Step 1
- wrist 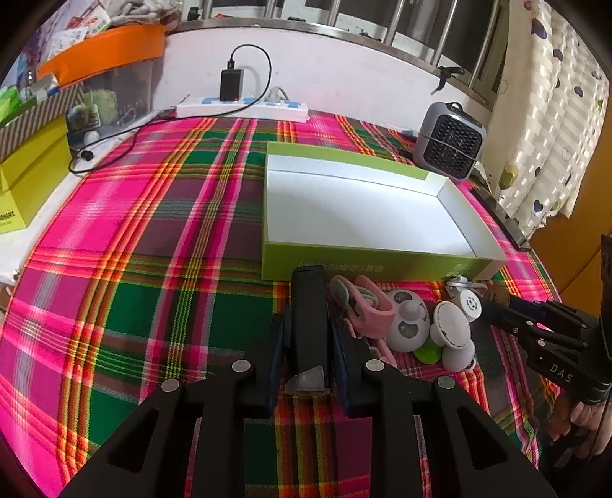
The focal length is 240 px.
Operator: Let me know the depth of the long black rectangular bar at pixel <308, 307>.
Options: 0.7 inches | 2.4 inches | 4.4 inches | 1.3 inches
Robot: 4.4 inches
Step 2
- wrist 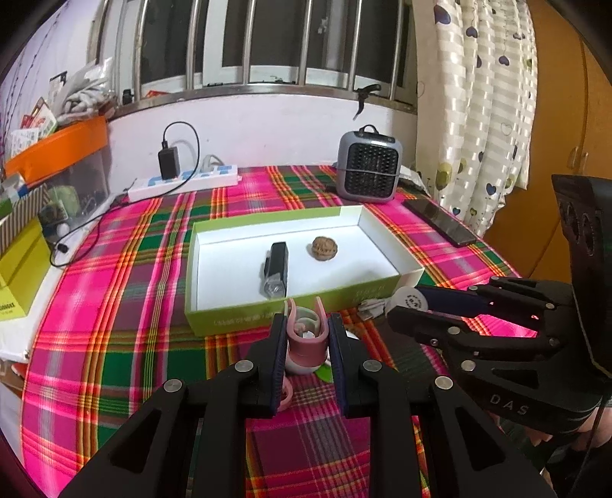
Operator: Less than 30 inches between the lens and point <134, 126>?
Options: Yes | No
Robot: Yes
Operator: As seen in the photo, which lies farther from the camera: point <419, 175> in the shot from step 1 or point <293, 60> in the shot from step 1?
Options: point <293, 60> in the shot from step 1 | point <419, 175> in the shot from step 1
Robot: point <293, 60> in the shot from step 1
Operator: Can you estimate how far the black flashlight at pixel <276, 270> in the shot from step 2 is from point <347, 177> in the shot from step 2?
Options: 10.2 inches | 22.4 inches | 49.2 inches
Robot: 10.2 inches
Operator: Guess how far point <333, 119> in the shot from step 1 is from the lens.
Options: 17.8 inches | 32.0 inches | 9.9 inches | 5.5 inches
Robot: 17.8 inches
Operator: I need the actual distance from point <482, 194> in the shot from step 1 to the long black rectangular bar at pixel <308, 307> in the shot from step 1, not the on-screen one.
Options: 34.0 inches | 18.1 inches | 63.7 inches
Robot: 18.1 inches
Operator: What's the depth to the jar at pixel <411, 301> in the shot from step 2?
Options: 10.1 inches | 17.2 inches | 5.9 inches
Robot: 5.9 inches
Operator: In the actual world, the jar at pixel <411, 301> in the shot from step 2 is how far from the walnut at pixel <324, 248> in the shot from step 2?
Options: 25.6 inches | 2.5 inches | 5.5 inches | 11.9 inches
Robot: 5.5 inches
